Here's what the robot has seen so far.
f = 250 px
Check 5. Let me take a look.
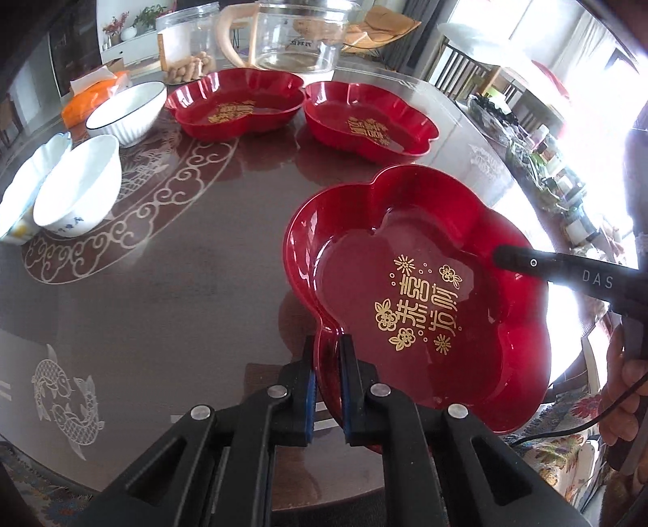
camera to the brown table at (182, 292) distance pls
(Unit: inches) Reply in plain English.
Its depth is about 6.4in.
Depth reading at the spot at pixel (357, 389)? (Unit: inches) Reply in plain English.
Approximately 3.1in.
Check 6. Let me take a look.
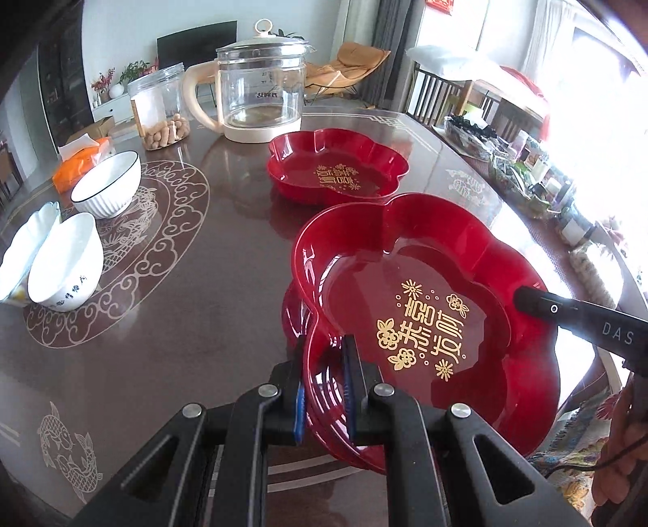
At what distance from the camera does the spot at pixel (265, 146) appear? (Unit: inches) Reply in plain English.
Approximately 14.0in.
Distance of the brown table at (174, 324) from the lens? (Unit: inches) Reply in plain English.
The depth is 7.0in.
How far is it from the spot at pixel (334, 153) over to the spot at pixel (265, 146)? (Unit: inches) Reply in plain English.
Best guess: 4.5in.
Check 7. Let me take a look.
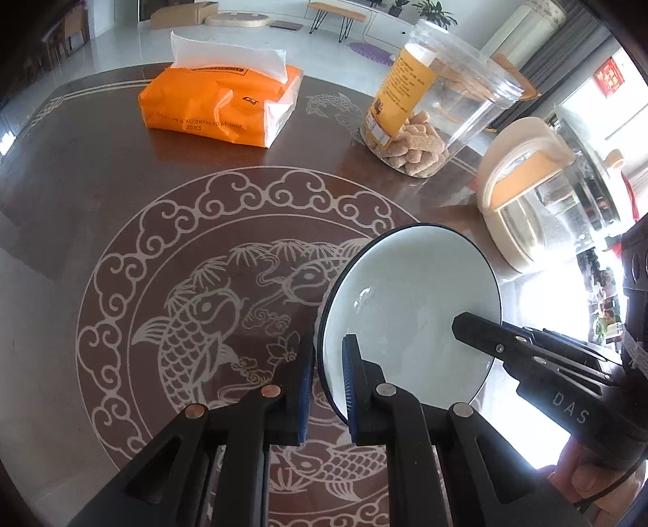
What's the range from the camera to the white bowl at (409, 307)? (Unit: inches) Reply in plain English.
Somewhere near 5.8in.
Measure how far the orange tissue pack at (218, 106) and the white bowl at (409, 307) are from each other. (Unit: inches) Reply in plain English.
About 8.6in apart.
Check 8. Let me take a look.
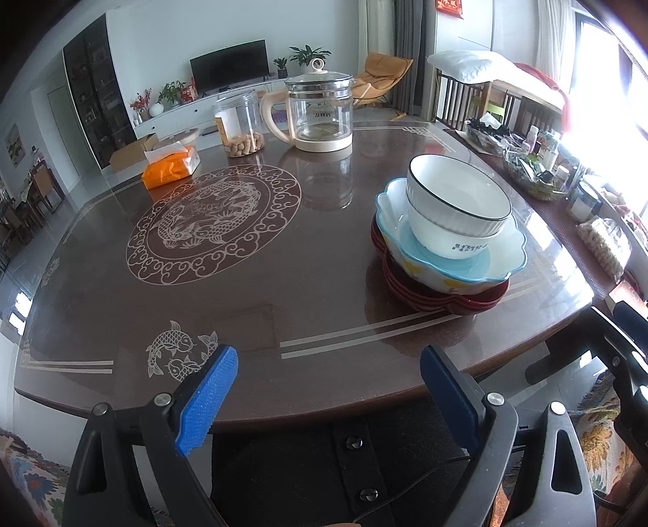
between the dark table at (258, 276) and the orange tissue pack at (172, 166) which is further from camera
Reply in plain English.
The orange tissue pack sits farther back.
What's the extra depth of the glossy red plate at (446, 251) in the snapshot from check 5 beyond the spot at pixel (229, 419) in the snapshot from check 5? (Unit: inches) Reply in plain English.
The glossy red plate at (446, 251) in the snapshot from check 5 is farther by 3.9in.
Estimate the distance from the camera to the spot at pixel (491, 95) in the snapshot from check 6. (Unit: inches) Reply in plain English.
Looks like 66.2in.
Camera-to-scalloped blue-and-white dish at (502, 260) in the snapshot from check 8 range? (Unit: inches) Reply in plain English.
8.6in or so.
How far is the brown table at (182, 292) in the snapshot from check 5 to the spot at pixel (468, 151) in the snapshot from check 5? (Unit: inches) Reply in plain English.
Approximately 18.0in.
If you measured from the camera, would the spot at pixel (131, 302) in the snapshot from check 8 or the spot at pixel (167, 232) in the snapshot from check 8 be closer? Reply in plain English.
The spot at pixel (131, 302) in the snapshot from check 8 is closer.
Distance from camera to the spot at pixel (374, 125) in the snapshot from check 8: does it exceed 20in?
yes
